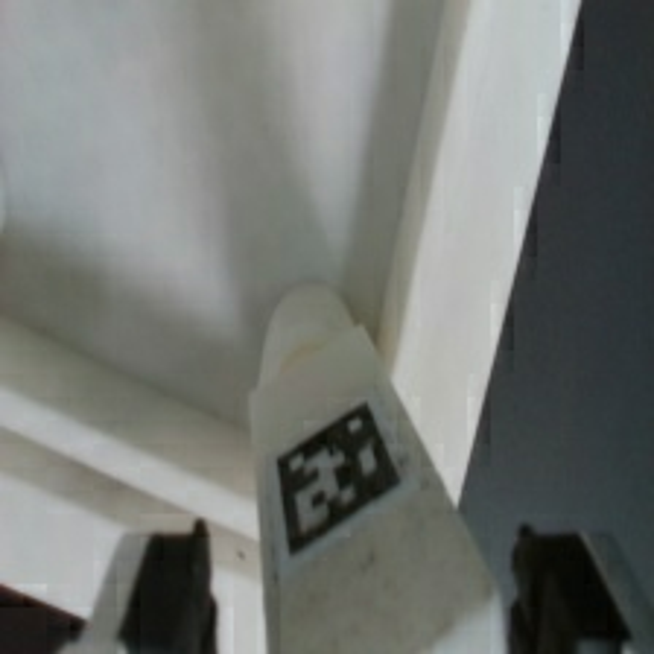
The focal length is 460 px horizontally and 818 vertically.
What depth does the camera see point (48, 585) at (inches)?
5.4 inches
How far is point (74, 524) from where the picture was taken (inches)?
5.3 inches
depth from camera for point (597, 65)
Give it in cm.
14.8 centimetres
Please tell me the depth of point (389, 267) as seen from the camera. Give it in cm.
15.2 centimetres
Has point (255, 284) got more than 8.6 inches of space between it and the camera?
No
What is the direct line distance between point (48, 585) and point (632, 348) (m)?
0.196 metres
